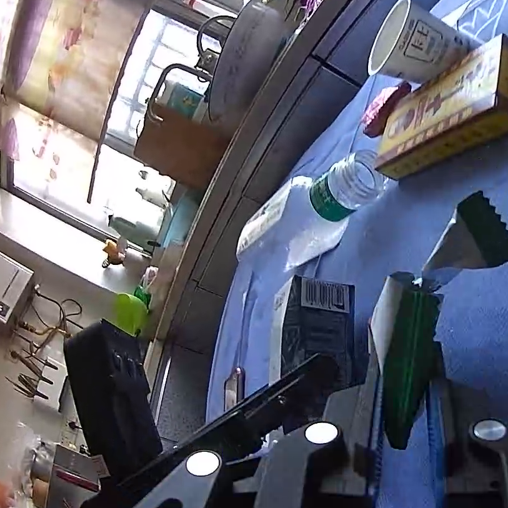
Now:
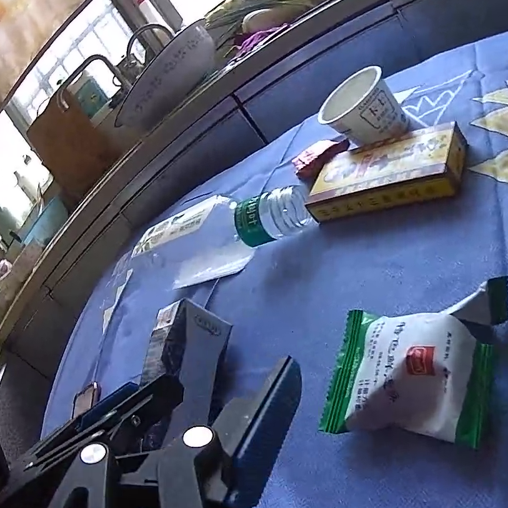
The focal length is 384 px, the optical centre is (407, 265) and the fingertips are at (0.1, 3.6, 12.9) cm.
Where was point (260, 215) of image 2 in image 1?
[332, 192]
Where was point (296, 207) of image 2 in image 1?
[363, 175]
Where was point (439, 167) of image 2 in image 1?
[490, 99]
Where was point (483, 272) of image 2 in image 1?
out of view
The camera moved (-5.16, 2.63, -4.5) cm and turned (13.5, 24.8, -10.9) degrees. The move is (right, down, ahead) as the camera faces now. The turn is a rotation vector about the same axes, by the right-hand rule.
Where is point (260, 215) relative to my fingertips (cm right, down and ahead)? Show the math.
In image 1: (332, 192)
Lens distortion: small
With the camera's turn undone = (332, 192) rotated by (-13.5, -24.8, 10.9) degrees = (145, 246)
Disparity in x = 145 - 260 = -115 px
Pixels from centre = 145 - 407 = -262 px
Depth = (focal length · move right - pixels from centre · move ahead) / disparity = (384 · (-5.16) - (-262) · (-4.5)) / (-115) = (-1981.44 - 1179) / (-115) = -3160.44 / (-115) = 27.5 cm
Right of the camera ≈ -11.1 cm
Down from the camera ≈ -3.8 cm
From the fingertips = (right, down, depth) - fingertips = (-11.1, -3.8, 27.5) - (0.1, 3.6, 12.9) = (-11.2, -7.4, 14.6) cm
Is that point where the fingertips would close? no
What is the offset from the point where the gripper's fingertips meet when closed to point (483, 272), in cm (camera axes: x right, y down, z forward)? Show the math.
In image 1: out of view, so can't triangulate
Depth by eye ≈ 21.3 cm
Right of the camera = (x - centre x) · depth / focal length = (483 - 407) · 21.3 / 384 = 4.2 cm
Down from the camera = (y - centre y) · depth / focal length = (272 - 265) · 21.3 / 384 = 0.4 cm
From the fingertips = (right, down, depth) - fingertips = (4.2, 0.4, 21.3) - (0.1, 3.6, 12.9) = (4.1, -3.2, 8.4) cm
Is that point where the fingertips would close? no
